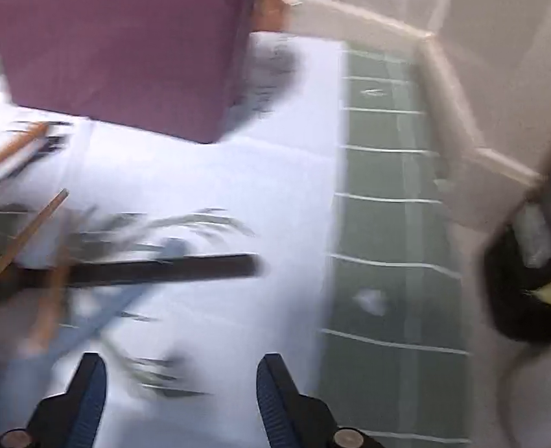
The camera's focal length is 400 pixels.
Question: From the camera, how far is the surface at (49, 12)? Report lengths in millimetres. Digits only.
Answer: 196

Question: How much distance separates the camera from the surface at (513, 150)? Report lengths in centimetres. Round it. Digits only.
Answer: 24

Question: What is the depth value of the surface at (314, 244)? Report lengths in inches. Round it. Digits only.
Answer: 9

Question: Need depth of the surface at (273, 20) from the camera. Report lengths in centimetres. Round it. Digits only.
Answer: 38

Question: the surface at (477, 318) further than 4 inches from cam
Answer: Yes

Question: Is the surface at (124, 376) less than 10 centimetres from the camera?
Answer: No

